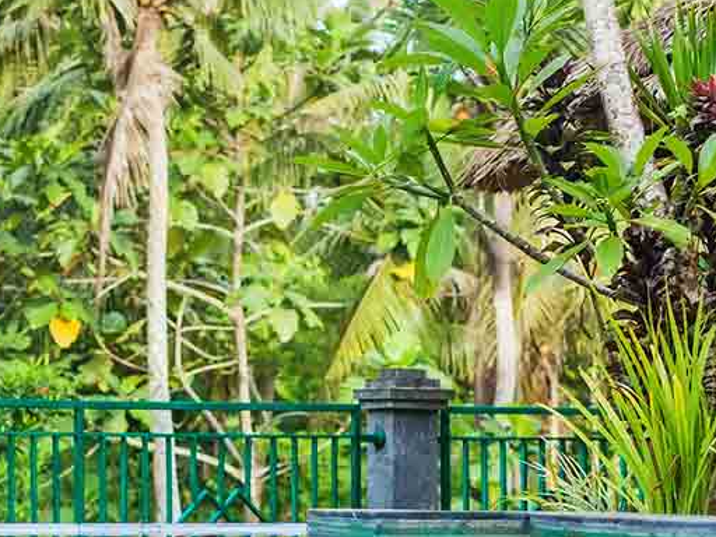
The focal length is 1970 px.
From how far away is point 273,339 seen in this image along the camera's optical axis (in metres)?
22.8

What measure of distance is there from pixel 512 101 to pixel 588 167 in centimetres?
95

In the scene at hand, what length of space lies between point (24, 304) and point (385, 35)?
5605mm

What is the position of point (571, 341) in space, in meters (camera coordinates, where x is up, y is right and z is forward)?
(-0.86, 2.46, 23.35)

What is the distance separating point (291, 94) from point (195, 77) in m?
1.90

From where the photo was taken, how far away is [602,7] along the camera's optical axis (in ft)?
30.5

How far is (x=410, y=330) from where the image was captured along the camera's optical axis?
22.0 meters

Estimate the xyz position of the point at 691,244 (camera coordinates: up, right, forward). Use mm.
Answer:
(100, 1382, 8462)

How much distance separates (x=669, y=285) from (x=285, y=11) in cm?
1220

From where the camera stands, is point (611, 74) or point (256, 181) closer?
point (611, 74)

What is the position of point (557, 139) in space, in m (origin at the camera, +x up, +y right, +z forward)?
(0.61, 0.93, 9.49)

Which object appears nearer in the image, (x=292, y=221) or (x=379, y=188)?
(x=379, y=188)

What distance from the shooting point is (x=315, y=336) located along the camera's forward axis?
24.3m

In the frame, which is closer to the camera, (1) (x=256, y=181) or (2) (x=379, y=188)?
(2) (x=379, y=188)

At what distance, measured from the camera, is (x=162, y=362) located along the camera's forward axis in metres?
19.9

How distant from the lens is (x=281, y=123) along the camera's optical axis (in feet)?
73.2

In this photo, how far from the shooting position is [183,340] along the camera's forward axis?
901 inches

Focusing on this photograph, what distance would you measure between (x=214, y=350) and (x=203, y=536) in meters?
14.3

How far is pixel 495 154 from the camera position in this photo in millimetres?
10464

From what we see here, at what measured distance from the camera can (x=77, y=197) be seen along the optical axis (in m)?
20.5

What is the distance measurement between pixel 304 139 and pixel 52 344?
12.1 ft
